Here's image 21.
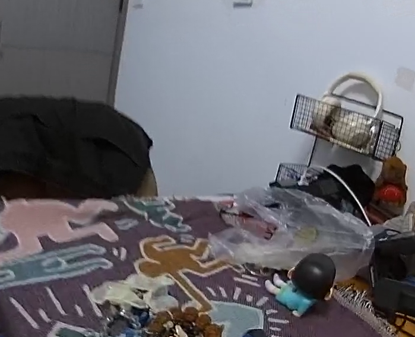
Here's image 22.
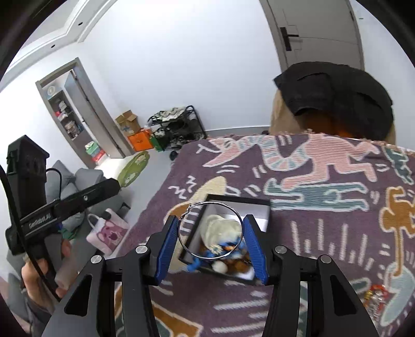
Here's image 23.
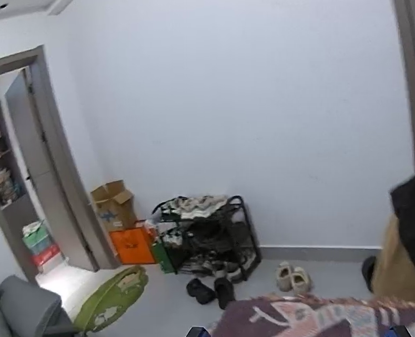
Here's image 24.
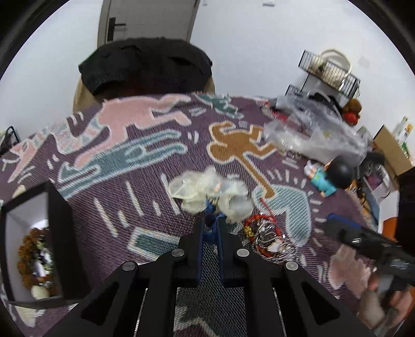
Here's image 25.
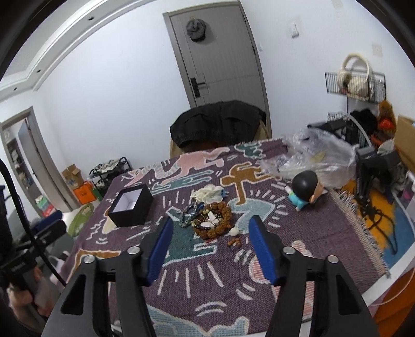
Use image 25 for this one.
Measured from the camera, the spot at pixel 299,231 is 26 centimeters away.
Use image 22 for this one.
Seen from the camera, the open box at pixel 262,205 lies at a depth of 22 centimeters.
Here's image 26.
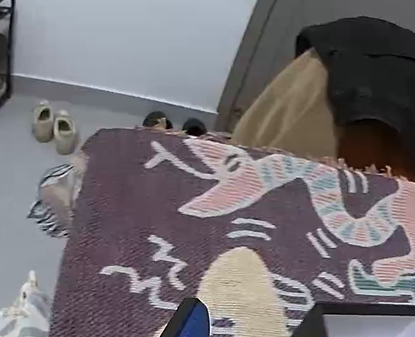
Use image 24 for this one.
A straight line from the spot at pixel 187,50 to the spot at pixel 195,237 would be 60 centimeters long.
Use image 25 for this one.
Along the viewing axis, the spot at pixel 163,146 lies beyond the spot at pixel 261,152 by 135 centimeters.
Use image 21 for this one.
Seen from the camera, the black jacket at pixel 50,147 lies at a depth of 76 centimeters.
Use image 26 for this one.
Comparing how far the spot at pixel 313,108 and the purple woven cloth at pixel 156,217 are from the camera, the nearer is the purple woven cloth at pixel 156,217.
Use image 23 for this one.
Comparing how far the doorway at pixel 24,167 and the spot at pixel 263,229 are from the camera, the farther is the doorway at pixel 24,167.
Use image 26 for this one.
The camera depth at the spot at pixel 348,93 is 56 centimeters.
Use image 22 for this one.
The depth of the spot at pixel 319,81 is 35 centimeters.
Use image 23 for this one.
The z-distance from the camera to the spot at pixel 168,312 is 187 centimeters.
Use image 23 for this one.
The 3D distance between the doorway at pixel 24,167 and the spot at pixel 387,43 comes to 342 centimeters.
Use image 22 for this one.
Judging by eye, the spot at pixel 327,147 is 29 centimeters from the camera.
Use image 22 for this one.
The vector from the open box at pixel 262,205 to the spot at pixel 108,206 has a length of 151 centimeters.
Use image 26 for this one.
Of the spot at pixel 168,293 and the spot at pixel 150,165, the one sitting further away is the spot at pixel 150,165.
